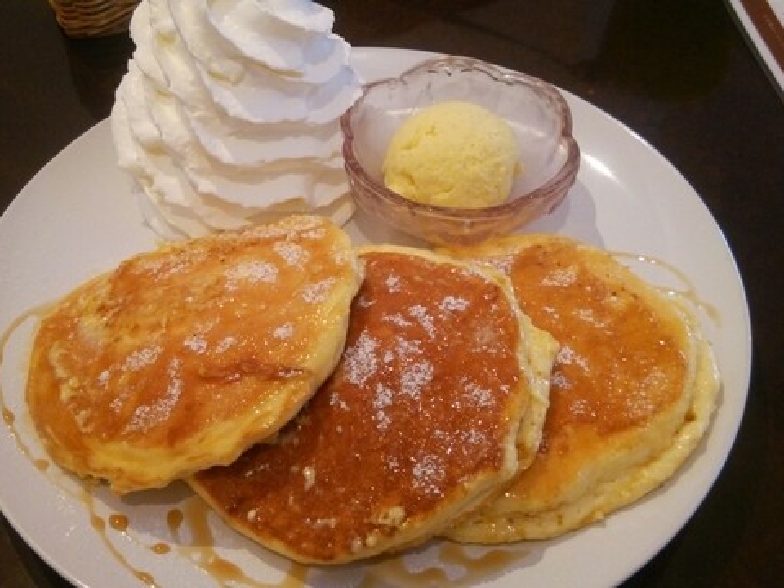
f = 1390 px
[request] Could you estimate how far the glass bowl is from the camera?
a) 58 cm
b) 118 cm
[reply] a
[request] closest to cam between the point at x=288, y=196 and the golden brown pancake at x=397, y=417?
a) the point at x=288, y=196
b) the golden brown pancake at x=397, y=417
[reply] b
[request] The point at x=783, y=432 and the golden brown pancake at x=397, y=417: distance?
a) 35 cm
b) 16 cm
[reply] b
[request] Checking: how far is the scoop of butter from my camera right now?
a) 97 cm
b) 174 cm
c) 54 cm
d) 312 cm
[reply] c
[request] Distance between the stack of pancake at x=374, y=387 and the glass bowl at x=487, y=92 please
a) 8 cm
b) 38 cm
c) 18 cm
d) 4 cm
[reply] c
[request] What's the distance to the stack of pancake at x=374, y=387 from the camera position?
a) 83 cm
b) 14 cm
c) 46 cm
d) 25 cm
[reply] c
